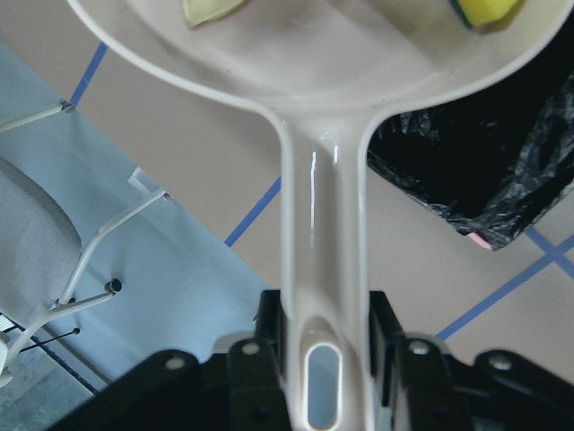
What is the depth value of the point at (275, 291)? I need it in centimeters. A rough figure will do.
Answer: Looks like 15 cm.
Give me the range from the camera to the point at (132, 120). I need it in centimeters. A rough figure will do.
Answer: 47 cm.
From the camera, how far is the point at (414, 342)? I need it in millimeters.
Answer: 109 mm.
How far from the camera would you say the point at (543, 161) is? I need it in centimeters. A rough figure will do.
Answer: It's 28 cm away.
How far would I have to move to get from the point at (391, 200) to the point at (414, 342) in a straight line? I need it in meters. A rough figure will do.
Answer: About 0.31 m, straight-line.
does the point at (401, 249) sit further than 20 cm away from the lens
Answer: Yes.
